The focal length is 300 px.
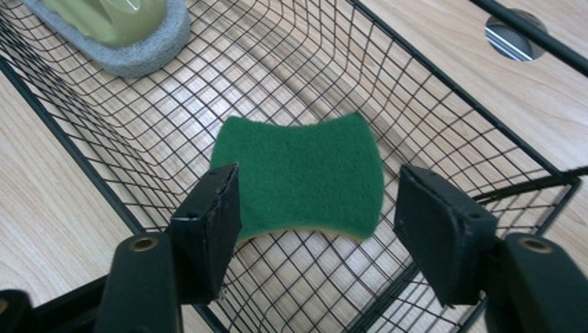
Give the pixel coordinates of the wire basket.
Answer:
[83,149]

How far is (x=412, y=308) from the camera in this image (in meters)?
0.18

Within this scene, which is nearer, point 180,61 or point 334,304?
point 334,304

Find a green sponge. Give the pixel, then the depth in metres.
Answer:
[305, 178], 0.171 metres

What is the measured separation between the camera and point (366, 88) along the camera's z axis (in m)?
0.22

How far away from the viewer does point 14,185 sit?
0.20 m

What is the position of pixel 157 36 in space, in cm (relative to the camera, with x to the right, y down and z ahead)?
(-9.5, -9.0, 20.9)

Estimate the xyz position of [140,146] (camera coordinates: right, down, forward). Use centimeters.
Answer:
(-10.6, -1.4, 20.8)

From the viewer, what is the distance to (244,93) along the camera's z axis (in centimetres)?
21.9

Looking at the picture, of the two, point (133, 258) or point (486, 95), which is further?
point (486, 95)

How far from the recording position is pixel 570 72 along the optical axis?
22.7 centimetres

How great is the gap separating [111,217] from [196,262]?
15.6cm

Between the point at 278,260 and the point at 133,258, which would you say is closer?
the point at 133,258

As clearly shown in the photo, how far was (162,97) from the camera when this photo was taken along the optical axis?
0.712ft

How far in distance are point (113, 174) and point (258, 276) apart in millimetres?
119

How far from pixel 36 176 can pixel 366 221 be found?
21.8 cm

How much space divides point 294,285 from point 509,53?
0.777ft

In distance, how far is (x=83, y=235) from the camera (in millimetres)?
191

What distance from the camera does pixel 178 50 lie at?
8.83 inches
